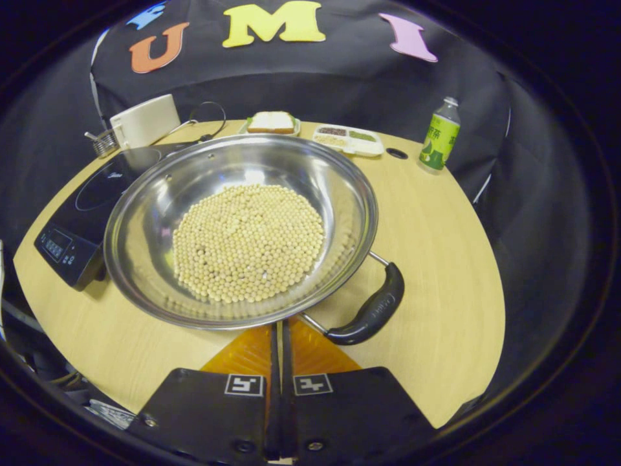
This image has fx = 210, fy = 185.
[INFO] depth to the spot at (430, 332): 6.7 inches
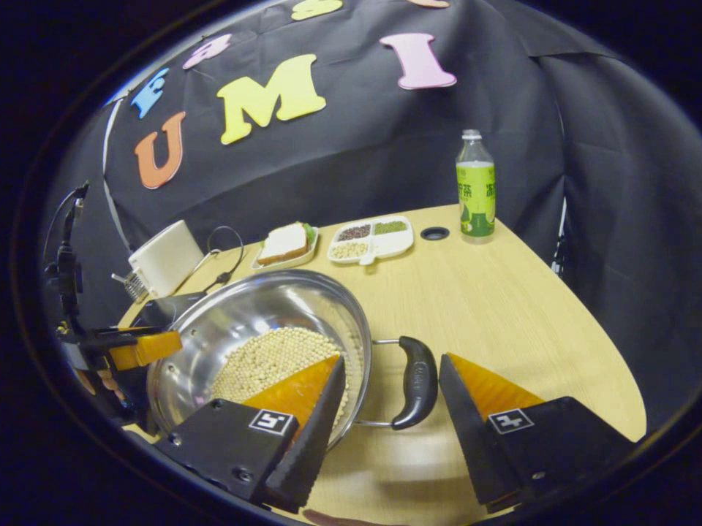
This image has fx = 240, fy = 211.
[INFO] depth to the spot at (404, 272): 13.8 inches
